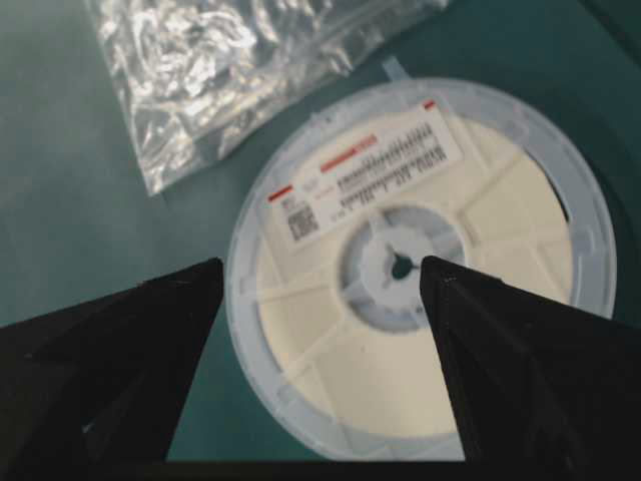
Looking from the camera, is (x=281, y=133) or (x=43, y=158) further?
(x=43, y=158)

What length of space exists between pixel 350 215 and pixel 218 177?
0.281ft

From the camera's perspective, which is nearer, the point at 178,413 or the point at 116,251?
the point at 178,413

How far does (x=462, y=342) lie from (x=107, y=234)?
30.4 cm

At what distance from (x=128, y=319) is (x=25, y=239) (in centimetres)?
33.7

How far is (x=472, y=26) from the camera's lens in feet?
1.026

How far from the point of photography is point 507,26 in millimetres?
306

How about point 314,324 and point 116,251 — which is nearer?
point 314,324

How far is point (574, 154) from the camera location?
279 millimetres

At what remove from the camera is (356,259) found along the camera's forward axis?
1.015 feet

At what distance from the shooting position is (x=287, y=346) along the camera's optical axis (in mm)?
312

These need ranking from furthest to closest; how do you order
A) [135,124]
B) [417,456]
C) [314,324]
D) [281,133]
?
[135,124] > [281,133] > [314,324] > [417,456]

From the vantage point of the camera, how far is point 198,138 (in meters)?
0.366

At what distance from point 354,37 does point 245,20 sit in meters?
0.069

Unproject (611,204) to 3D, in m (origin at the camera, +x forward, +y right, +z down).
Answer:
(0.273, 0.123, -0.019)

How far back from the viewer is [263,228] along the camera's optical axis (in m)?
0.332

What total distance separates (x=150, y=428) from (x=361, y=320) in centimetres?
18.8

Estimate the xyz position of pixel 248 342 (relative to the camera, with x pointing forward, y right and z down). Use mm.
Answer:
(321, -34, 45)

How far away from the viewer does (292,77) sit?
1.147 ft

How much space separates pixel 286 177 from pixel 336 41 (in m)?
0.077

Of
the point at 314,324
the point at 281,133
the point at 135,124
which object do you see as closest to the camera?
the point at 314,324

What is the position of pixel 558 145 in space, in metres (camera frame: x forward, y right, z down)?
(0.282, 0.104, -0.045)

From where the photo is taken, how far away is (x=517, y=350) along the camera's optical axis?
0.088m
